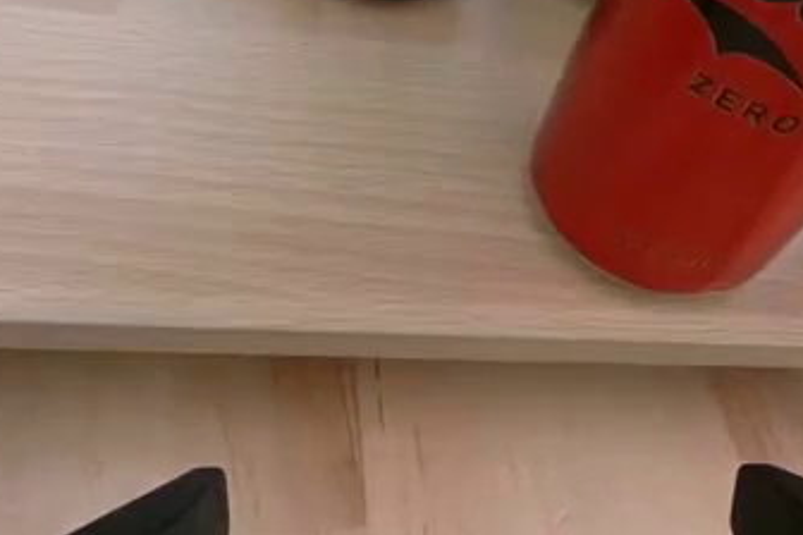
**Seen from the wrist camera, if the arm fetches the red cola can at (775, 34) and brings it back to the gripper's starting point, is the trip back a move to the left? Return JSON.**
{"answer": "yes"}

**Gripper yanks the red cola can at (775, 34) sideways, camera view: which way does it go, right or left? Return JSON.**
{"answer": "left"}

